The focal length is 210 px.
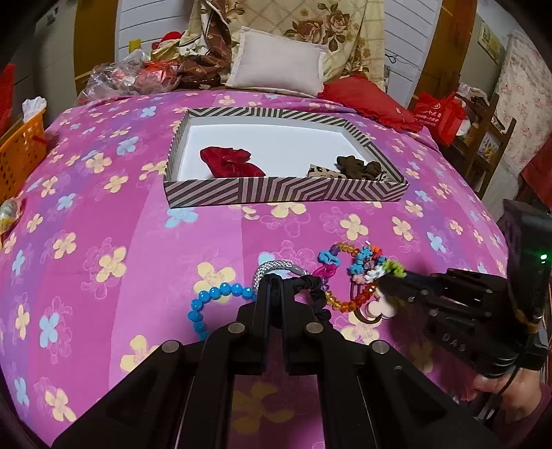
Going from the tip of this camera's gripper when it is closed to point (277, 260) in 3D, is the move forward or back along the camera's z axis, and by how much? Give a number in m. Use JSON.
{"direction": "forward", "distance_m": 0.055}

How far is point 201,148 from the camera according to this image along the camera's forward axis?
0.294 m

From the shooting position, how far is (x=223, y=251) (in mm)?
191

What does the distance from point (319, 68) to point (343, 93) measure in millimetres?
248

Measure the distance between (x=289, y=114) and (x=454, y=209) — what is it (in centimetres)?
40.4

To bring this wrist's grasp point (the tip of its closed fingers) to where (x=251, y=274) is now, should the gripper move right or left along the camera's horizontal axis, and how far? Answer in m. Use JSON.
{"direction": "left", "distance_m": 0.021}

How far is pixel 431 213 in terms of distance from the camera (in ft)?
0.987

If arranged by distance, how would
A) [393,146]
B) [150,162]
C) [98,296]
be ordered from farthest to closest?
1. [393,146]
2. [150,162]
3. [98,296]

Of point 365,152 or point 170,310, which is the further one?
point 365,152

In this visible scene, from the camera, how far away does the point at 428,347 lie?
15.1 cm

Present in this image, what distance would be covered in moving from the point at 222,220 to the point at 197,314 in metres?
0.103

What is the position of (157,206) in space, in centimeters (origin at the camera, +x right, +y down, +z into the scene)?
(-13.5, -2.9, 21.2)

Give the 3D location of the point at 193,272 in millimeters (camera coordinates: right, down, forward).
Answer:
(-72, 35, 172)

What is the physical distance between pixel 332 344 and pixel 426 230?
0.964 feet

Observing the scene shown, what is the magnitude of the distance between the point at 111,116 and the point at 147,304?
54.6 centimetres

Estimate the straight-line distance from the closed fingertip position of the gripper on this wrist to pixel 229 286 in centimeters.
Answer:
5.1

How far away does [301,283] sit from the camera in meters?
0.162

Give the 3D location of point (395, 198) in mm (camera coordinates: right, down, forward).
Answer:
(184, -52, 287)

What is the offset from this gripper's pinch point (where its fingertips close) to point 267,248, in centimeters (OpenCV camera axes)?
(-0.8, -1.9, 7.1)

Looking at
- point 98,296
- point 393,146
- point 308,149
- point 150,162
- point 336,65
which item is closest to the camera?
point 98,296

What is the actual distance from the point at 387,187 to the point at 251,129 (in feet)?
0.836

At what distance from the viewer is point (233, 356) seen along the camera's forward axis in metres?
0.067

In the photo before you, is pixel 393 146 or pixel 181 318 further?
pixel 393 146

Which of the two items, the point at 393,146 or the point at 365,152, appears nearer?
the point at 365,152

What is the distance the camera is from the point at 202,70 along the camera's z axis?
60.3 cm

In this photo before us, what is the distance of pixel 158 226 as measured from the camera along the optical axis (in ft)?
0.640

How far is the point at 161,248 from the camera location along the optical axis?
0.180 m
